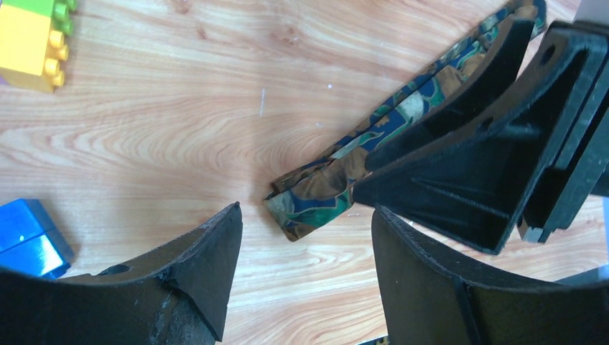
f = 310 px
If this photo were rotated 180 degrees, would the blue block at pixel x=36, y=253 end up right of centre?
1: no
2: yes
2
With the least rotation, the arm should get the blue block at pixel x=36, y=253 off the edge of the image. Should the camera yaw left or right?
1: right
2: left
1
